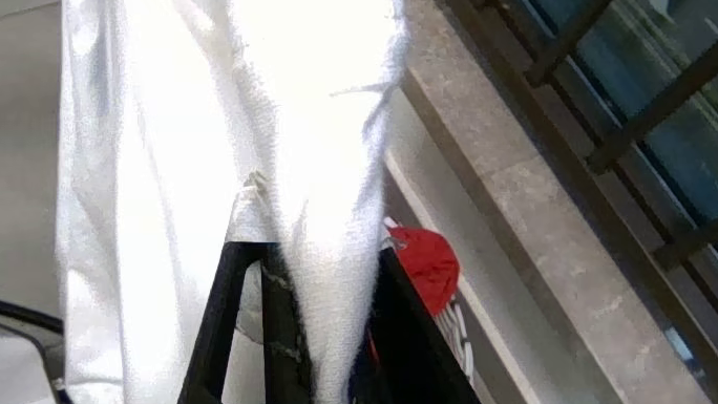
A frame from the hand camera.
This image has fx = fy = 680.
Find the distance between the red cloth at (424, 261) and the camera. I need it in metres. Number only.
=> 0.647
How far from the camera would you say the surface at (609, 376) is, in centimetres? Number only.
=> 75.7
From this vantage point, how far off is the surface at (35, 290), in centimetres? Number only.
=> 91.2
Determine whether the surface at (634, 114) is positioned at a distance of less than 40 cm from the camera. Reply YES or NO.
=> NO
